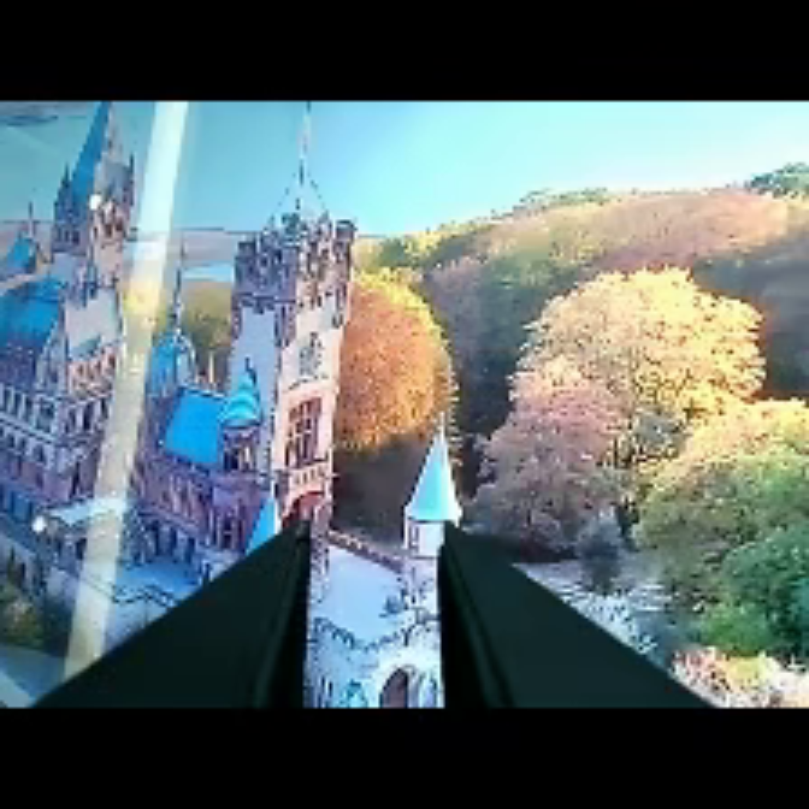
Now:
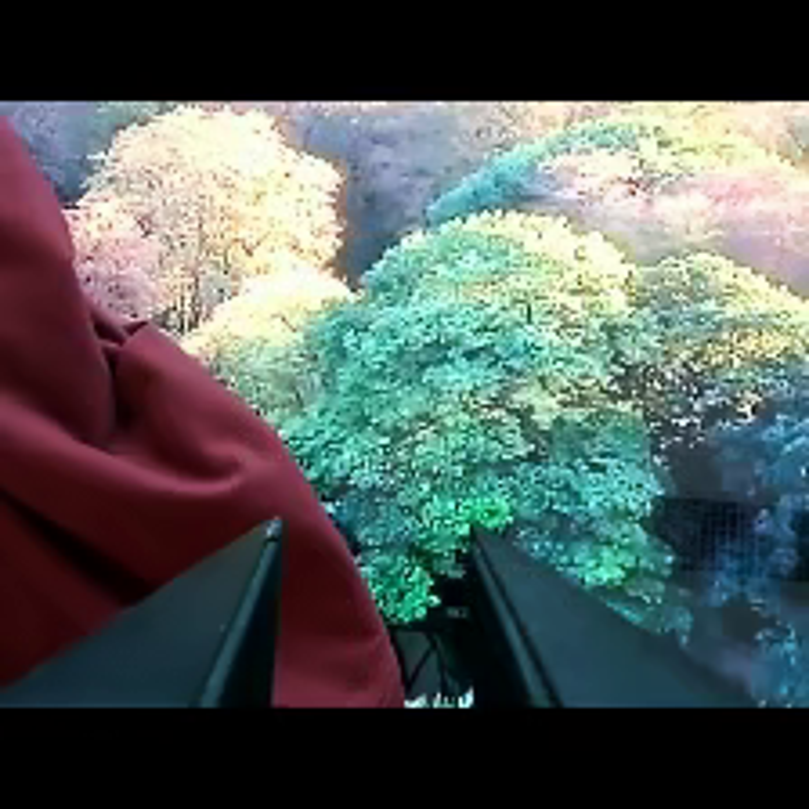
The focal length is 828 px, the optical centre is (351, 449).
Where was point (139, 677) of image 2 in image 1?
on the gripper
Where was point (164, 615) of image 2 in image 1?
on the gripper
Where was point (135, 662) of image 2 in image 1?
on the gripper
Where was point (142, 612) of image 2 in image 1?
on the gripper
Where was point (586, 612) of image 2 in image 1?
on the gripper
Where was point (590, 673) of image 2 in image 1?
on the gripper
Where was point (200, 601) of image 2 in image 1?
on the gripper
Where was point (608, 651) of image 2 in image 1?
on the gripper
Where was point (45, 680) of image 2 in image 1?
on the gripper
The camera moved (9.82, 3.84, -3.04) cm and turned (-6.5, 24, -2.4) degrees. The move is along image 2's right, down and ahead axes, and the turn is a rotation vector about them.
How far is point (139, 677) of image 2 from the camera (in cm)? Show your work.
Match in image 1: it moves with the camera, so can't triangulate
Depth by eye ≈ 10.3 cm
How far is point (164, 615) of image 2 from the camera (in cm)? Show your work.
Match in image 1: it moves with the camera, so can't triangulate
Depth by eye ≈ 12.0 cm
